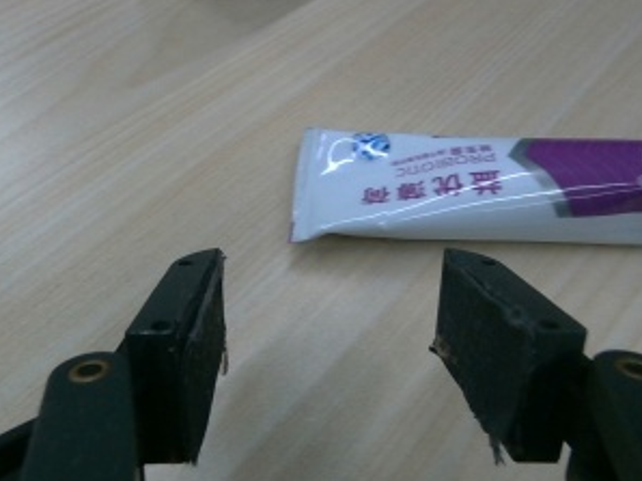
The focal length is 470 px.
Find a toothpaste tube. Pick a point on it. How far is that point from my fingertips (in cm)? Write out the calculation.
Where the fingertips would meet: at (335, 281), depth ≈ 11.4 cm
Toothpaste tube: at (384, 184), depth ≈ 14.2 cm
Ahead = object depth − fingertip depth = 14.2 − 11.4 = 2.8 cm
Right of the fingertips ≈ 1.7 cm
Down from the fingertips ≈ -2.7 cm
Total distance = √(ahead² + right² + down²) = √(2.8² + 1.7² + (-2.7)²) = 4.2 cm
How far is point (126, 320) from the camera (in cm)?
13.4
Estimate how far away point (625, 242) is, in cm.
13.9
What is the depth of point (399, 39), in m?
0.198
